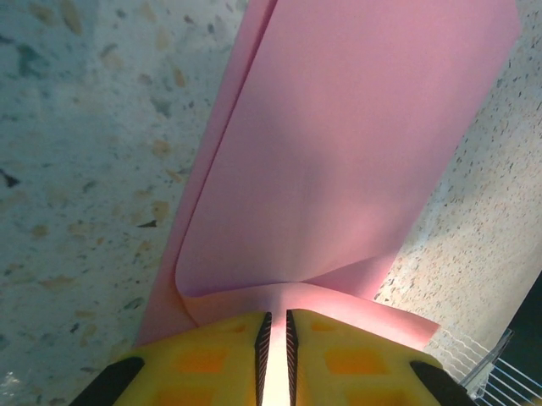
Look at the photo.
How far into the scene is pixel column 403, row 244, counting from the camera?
131 millimetres
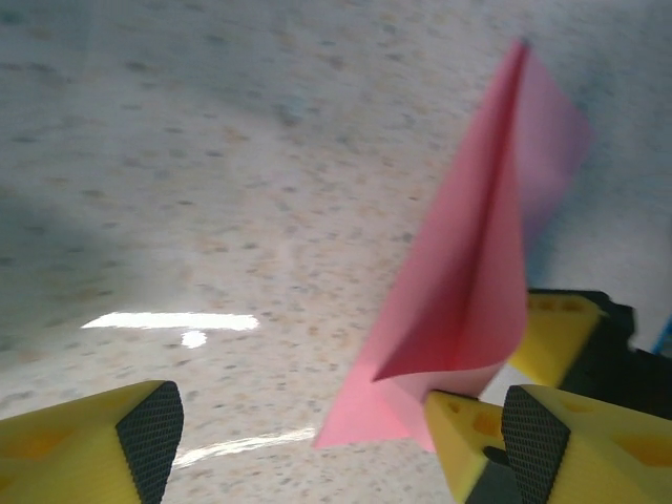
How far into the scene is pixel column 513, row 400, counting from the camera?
88 millimetres
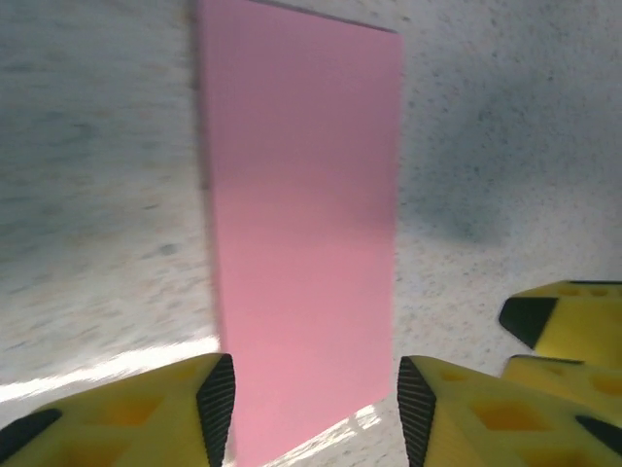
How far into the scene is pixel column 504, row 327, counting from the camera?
178 millimetres
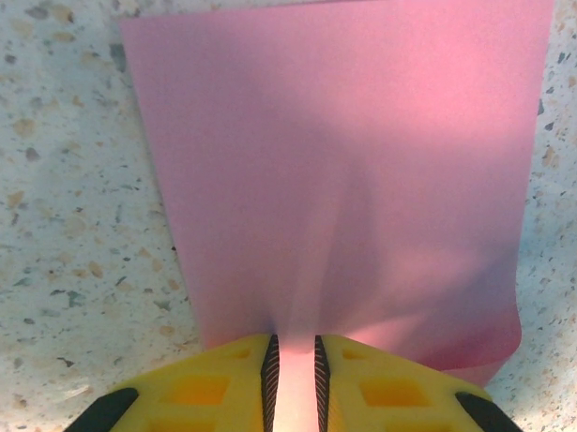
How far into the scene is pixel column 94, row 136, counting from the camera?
64 millimetres
